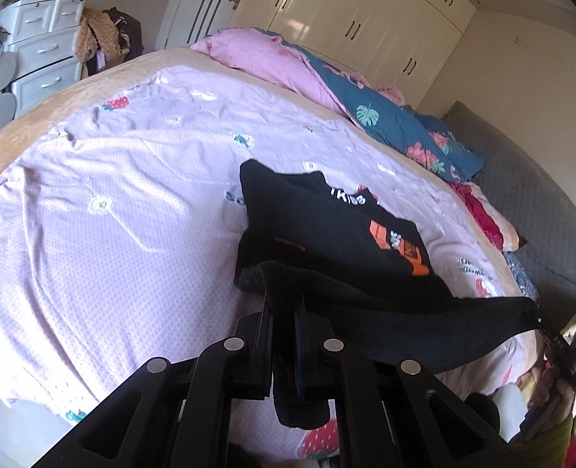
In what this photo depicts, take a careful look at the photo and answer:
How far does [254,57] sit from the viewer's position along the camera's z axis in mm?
997

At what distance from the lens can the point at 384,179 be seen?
69.9 cm

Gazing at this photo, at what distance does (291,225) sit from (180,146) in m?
0.221

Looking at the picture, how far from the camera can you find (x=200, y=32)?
2256mm

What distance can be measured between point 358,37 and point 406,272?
279.5 cm

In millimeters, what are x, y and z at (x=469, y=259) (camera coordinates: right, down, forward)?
(558, 77, 610)

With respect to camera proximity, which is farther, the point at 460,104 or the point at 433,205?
the point at 460,104

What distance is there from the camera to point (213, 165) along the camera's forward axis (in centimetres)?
37.1

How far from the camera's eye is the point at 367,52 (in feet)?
6.977

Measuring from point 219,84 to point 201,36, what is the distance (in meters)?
2.886

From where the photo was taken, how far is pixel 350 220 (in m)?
0.418

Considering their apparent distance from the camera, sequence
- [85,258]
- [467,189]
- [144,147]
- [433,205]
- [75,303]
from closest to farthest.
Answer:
[75,303]
[85,258]
[144,147]
[433,205]
[467,189]

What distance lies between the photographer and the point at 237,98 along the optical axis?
606mm

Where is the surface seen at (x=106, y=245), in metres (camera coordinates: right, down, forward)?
(-0.190, 0.011, 0.209)

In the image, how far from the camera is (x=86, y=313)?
158 millimetres

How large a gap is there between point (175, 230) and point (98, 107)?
1.142 ft

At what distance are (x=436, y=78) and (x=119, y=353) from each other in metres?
3.574

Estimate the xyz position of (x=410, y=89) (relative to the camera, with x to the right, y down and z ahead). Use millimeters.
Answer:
(1532, -1788, 2424)

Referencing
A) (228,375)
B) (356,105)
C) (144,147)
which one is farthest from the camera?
(356,105)

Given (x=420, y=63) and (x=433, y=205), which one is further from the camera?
(x=420, y=63)

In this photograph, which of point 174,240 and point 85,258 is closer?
point 85,258

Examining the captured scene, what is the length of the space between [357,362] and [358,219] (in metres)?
0.383

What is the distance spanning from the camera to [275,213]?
34.2 centimetres
